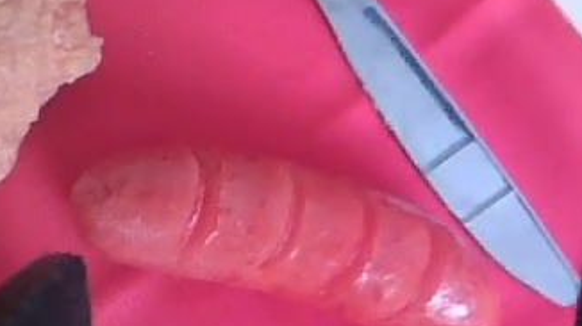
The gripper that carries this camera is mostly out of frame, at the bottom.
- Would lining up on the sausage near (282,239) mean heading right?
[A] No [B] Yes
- [A]
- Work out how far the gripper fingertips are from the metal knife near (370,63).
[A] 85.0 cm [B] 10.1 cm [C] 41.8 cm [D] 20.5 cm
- [B]
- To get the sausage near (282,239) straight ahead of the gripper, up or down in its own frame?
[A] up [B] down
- [B]
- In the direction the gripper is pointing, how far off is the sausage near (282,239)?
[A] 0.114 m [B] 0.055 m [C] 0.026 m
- [B]
